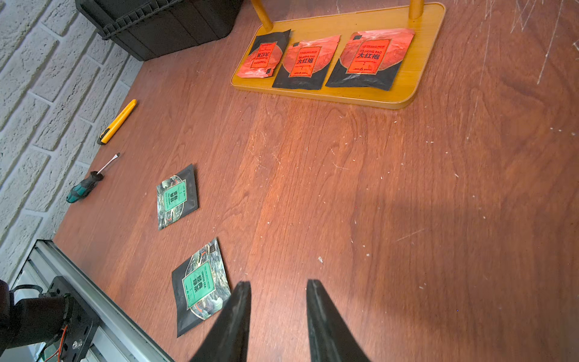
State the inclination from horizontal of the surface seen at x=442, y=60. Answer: 0 deg
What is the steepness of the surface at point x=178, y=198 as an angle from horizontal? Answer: 4 deg
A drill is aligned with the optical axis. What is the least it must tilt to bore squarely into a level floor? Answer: 31 deg
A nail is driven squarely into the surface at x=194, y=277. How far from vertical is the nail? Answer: 3 deg
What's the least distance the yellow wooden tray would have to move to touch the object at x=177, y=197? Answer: 14.7cm
